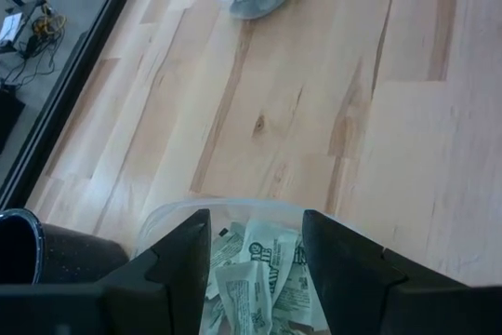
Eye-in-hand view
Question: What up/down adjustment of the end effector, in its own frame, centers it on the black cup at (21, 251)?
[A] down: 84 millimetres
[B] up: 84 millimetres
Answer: A

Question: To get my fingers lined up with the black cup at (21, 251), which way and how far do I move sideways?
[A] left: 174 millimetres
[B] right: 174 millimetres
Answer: A

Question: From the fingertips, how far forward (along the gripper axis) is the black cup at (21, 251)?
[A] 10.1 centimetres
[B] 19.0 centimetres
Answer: A

